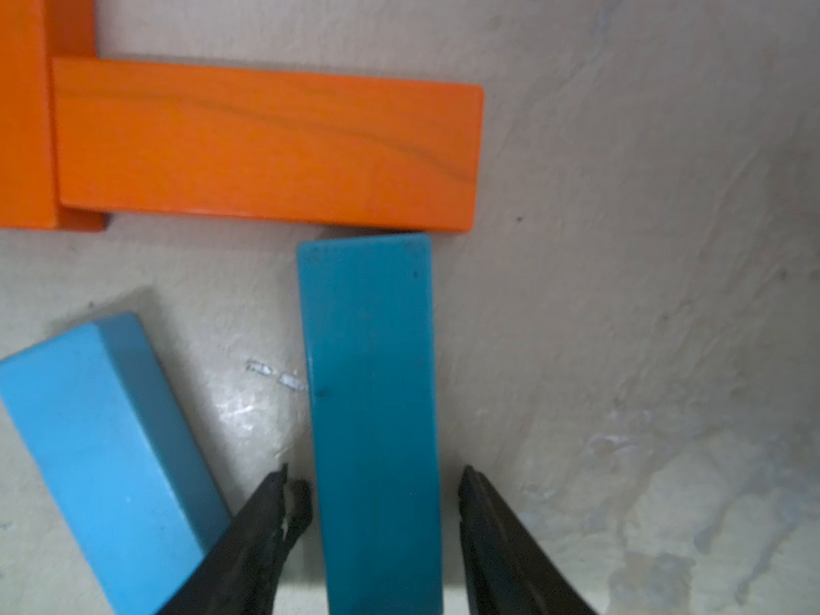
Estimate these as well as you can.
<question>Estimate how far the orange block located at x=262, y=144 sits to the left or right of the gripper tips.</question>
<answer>left: 25 mm</answer>
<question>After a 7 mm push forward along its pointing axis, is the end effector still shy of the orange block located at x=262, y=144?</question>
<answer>yes</answer>
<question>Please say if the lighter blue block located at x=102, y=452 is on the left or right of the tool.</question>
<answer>left</answer>
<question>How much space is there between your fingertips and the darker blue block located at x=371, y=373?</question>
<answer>roughly 41 mm</answer>
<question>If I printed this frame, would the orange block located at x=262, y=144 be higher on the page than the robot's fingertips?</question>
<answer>yes</answer>
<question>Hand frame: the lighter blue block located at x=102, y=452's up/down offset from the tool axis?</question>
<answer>up: 23 mm</answer>
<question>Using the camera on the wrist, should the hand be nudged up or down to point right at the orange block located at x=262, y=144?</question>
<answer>up</answer>
